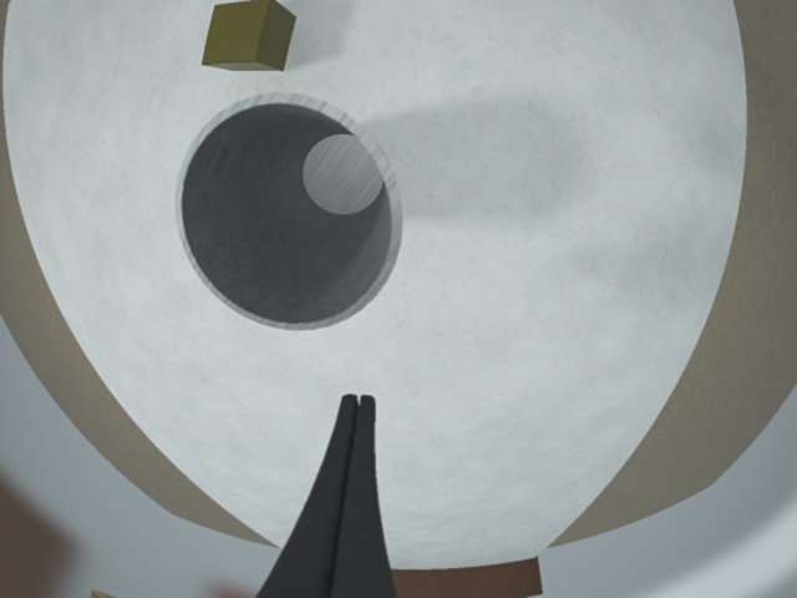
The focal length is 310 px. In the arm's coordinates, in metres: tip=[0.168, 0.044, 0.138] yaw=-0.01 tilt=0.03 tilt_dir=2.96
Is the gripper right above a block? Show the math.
Block: pixel (249, 36)
Spot straight below the gripper: (386, 263)
Error right in the picture ≈ -0.062 m
Error up in the picture ≈ 0.139 m
Picture right, in the arm's axes = (cos(yaw), sin(yaw)) = (cos(-0.01), sin(-0.01)) = (1.000, -0.010)
Picture up, in the arm's axes = (-sin(yaw), cos(yaw)) = (0.010, 1.000)
Move = error right × picture right + error up × picture up = -0.062 × (1.000, -0.010) + 0.139 × (0.010, 1.000) = (-0.061, 0.140) m
New position = tip + move = (0.168, 0.044) + (-0.061, 0.140) = (0.107, 0.184) m
Distance to move = √((-0.061)² + 0.140²) = 0.153 m
Lined up (within 0.02 m)? 0.153 ≥ 0.02, so no
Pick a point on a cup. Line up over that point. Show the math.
Cup: pixel (289, 211)
Spot straight below the gripper: (386, 263)
Error right in the picture ≈ -0.048 m
Error up in the picture ≈ 0.045 m
Picture right, in the arm's axes = (cos(yaw), sin(yaw)) = (cos(-0.01), sin(-0.01)) = (1.000, -0.010)
Picture up, in the arm's axes = (-sin(yaw), cos(yaw)) = (0.010, 1.000)
Move = error right × picture right + error up × picture up = -0.048 × (1.000, -0.010) + 0.045 × (0.010, 1.000) = (-0.048, 0.045) m
New position = tip + move = (0.168, 0.044) + (-0.048, 0.045) = (0.120, 0.089) m
Distance to move = √((-0.048)² + 0.045²) = 0.066 m
Lined up before moving (within 0.02 m)? 0.066 ≥ 0.02, so no
